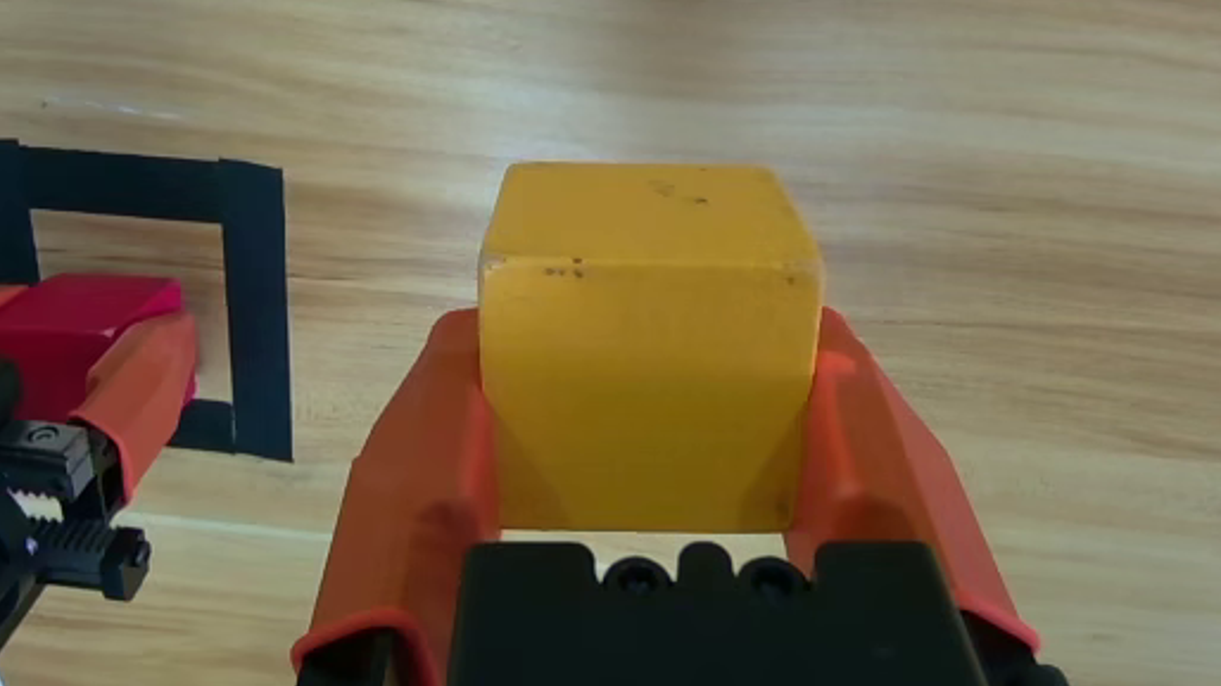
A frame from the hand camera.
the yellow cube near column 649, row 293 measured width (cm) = 4
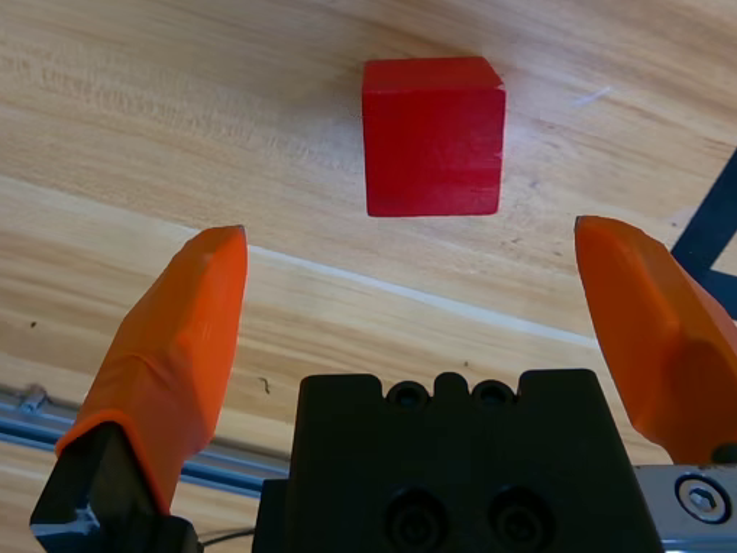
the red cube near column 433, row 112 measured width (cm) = 4
